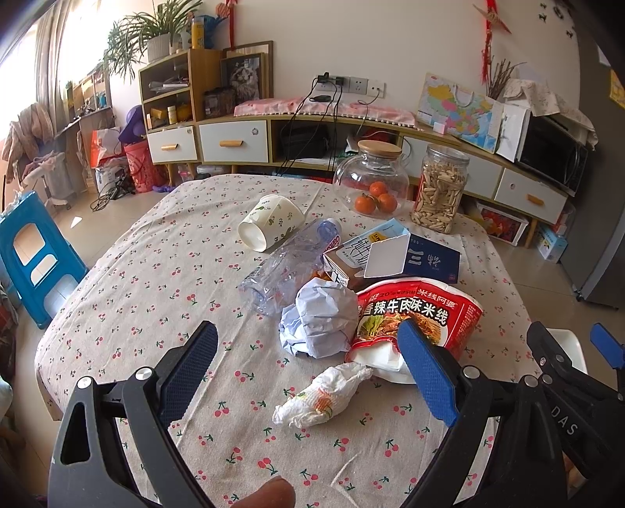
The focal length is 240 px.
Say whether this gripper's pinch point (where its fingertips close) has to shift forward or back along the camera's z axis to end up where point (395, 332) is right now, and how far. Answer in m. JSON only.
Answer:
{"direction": "forward", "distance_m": 0.057}

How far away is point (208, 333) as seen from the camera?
0.325 feet

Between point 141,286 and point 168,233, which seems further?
point 168,233

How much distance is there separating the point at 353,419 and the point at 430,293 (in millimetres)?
137

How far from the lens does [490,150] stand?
2.623 ft

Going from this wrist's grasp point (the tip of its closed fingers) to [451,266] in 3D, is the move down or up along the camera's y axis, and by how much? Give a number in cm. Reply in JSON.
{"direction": "up", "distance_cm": 2.6}

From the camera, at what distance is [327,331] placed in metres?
0.187

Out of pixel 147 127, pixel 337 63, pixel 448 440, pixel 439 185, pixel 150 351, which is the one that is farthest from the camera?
pixel 147 127

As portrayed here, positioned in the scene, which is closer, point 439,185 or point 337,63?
point 439,185

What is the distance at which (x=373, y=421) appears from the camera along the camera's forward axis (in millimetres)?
179

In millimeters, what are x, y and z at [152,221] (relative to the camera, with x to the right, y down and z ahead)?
(-320, -76, 416)

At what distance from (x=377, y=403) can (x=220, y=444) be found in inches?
5.96

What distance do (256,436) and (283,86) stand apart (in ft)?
4.438

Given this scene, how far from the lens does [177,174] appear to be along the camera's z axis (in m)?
1.251

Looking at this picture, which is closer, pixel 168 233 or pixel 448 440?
pixel 448 440

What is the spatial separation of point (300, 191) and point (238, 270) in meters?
0.253

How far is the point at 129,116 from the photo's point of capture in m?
0.977

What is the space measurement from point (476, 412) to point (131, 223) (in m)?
1.448

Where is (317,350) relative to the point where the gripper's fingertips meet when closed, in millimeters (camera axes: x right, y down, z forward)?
(8, 39, 52)

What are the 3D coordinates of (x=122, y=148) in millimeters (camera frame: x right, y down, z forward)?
(-1439, -853, 1302)

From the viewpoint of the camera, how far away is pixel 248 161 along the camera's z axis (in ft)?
3.394

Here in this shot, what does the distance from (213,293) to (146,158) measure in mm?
1421

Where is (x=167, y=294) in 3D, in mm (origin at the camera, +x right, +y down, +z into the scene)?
(-191, 49, 286)

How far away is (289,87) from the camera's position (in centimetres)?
101.2

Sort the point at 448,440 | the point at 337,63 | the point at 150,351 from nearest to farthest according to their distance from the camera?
the point at 448,440 → the point at 150,351 → the point at 337,63

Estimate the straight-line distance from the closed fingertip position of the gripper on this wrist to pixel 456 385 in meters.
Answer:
0.086

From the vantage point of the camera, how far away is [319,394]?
0.590 ft
